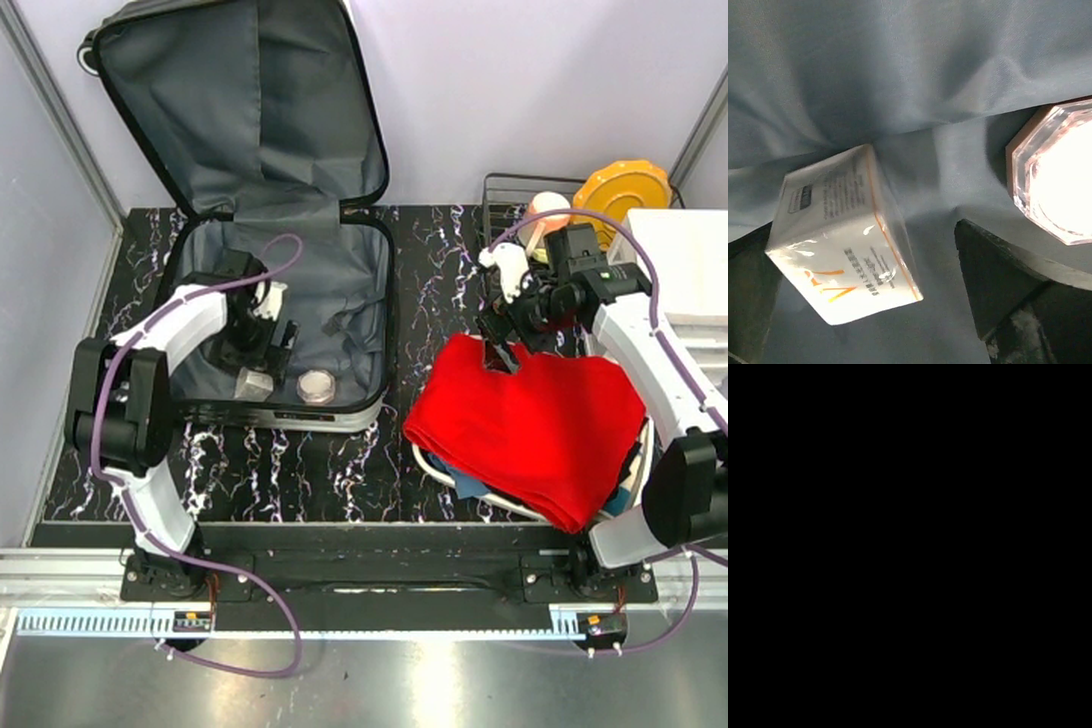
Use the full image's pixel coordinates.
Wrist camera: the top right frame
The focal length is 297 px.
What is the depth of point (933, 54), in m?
0.101
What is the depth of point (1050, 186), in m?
0.128
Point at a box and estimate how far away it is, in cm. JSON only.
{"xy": [845, 243], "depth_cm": 10.2}
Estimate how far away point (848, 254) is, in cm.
10.4
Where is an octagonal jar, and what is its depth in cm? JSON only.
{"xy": [1068, 174], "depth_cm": 12.5}
